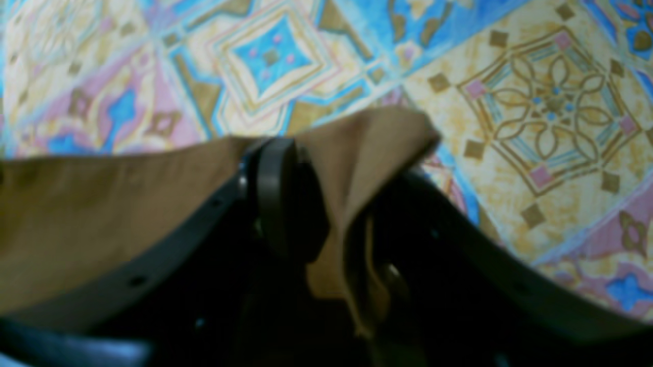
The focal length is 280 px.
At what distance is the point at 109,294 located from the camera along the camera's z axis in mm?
51

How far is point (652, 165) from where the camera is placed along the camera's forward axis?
99 millimetres

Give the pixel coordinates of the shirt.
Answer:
[102, 214]

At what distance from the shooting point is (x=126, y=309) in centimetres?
4.8

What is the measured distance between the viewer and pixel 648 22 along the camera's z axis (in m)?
0.106
